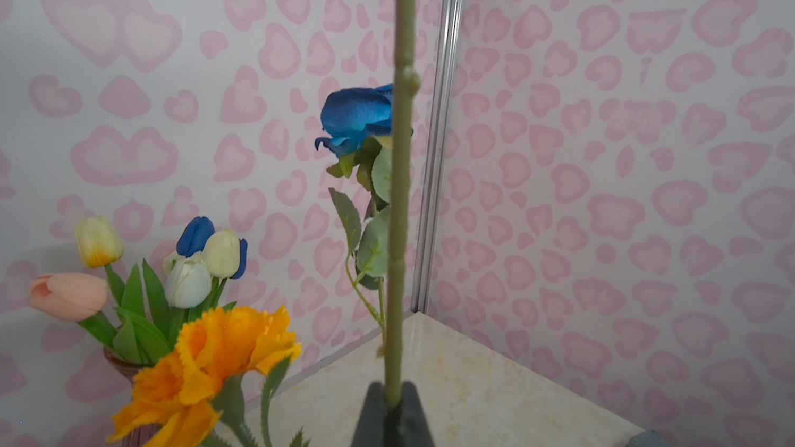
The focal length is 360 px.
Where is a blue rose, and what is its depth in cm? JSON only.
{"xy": [355, 115], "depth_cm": 23.8}
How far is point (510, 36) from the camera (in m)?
0.733
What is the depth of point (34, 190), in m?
0.354
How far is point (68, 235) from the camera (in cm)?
38.0
